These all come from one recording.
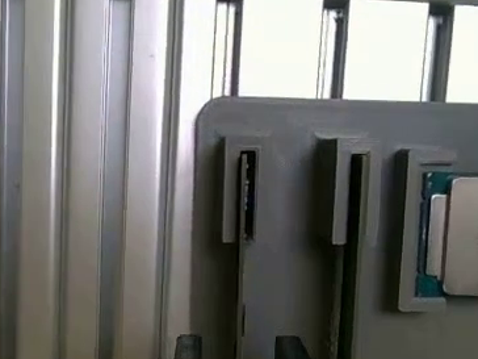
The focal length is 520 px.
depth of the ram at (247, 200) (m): 0.172
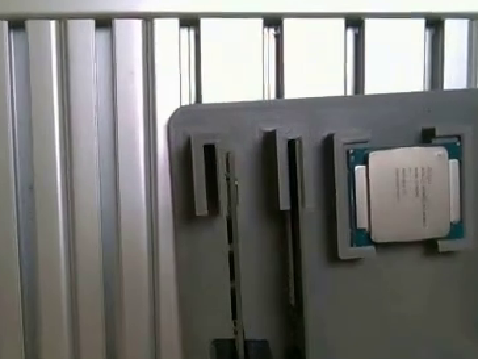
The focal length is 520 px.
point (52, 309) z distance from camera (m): 0.240
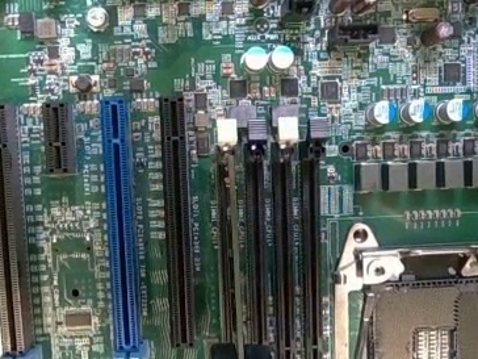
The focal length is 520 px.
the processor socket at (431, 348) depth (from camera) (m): 0.200
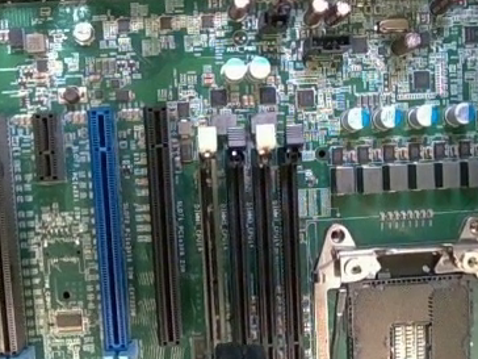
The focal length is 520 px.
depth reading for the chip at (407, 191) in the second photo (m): 0.241
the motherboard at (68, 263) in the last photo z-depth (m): 0.196
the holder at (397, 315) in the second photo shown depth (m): 0.256
